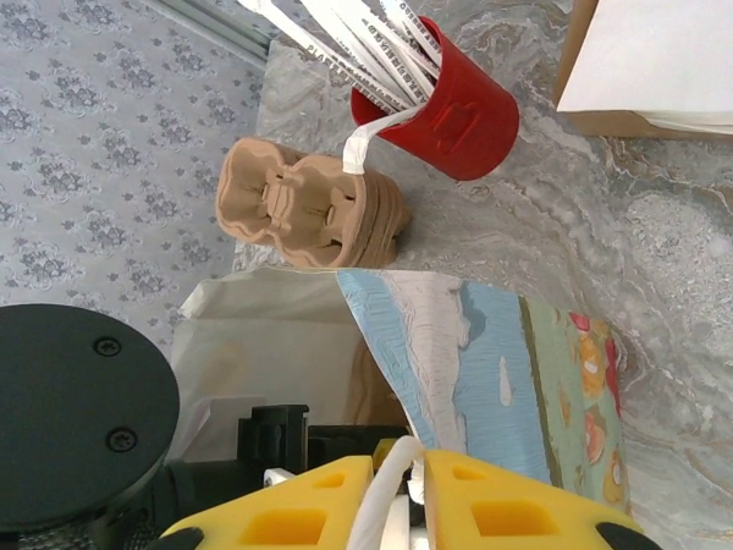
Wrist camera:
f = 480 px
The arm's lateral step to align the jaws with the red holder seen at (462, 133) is 6 centimetres to the right.
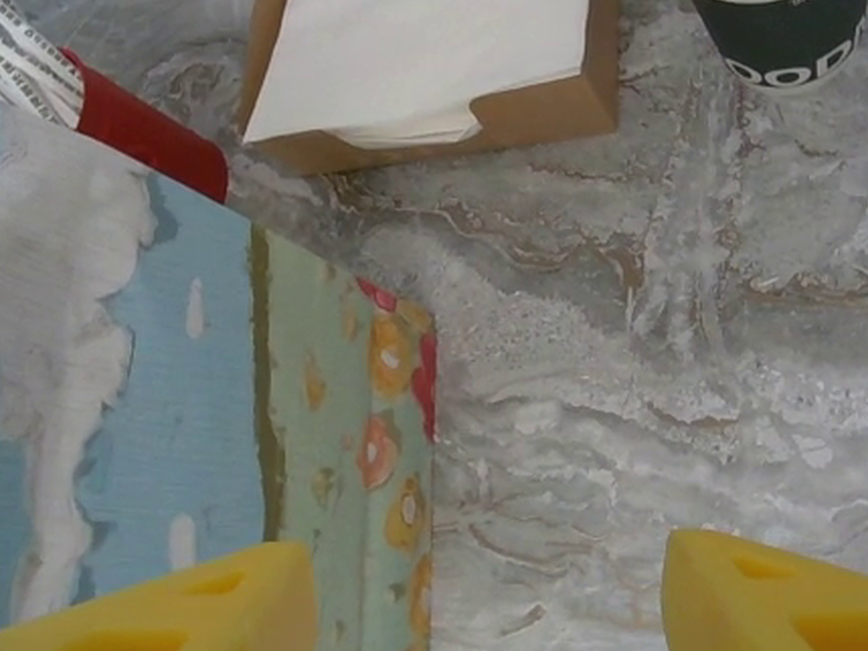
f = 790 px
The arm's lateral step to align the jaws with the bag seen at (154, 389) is 10 centimetres to the left.
